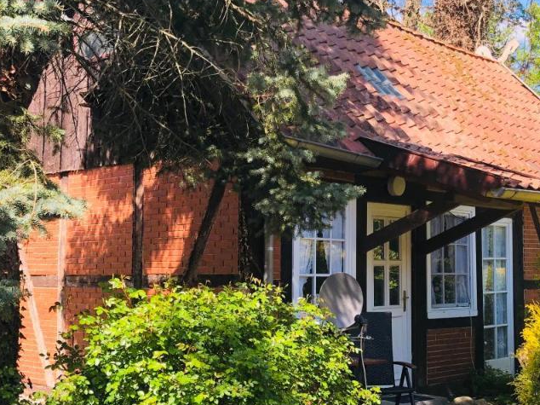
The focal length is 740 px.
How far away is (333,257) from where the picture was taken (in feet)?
26.1

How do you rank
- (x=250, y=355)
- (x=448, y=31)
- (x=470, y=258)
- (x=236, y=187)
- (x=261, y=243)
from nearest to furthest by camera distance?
(x=250, y=355), (x=236, y=187), (x=261, y=243), (x=470, y=258), (x=448, y=31)

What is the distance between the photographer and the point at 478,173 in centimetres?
720

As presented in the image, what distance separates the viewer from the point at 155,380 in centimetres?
387

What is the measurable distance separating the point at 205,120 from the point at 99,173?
273 cm

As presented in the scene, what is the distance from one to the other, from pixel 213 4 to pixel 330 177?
2.61m

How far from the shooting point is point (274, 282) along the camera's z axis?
7020 millimetres

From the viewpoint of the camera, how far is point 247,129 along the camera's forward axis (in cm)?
604

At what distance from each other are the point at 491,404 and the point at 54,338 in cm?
532

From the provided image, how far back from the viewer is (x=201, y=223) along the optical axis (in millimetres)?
7172

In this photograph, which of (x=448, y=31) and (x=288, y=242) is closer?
(x=288, y=242)

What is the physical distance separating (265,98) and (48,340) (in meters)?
4.94

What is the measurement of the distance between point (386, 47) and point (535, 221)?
11.4 ft

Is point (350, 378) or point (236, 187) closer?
point (350, 378)

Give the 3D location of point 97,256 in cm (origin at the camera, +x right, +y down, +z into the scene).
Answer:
(-188, 60, 831)

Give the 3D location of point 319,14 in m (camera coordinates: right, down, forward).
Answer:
(0.38, -1.40, 5.70)

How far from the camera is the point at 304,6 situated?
5630 mm

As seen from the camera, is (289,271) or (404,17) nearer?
(289,271)

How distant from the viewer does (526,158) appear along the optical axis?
10.4 m

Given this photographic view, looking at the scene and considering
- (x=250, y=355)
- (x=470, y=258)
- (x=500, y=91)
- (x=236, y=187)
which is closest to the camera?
(x=250, y=355)

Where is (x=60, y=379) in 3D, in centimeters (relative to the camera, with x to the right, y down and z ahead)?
(-123, 105, 443)

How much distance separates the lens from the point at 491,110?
454 inches

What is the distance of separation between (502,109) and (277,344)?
895cm
